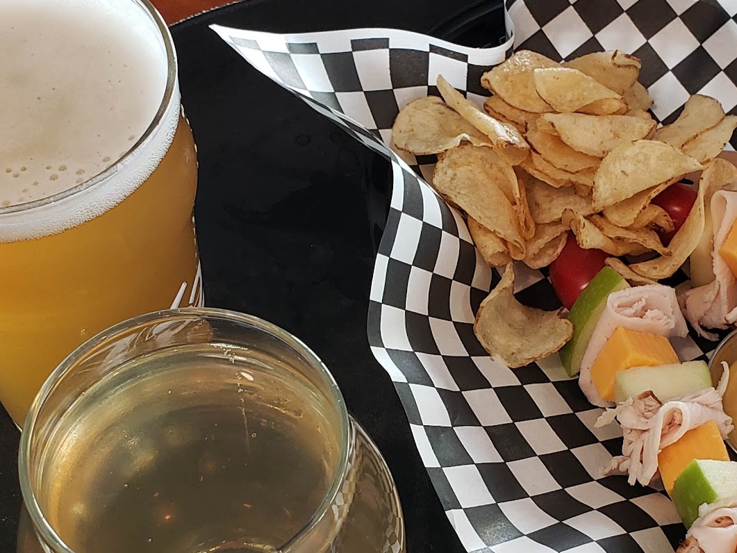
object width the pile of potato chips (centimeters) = 11.1
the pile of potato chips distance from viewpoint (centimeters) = 55.4
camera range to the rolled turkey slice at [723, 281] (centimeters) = 55.1
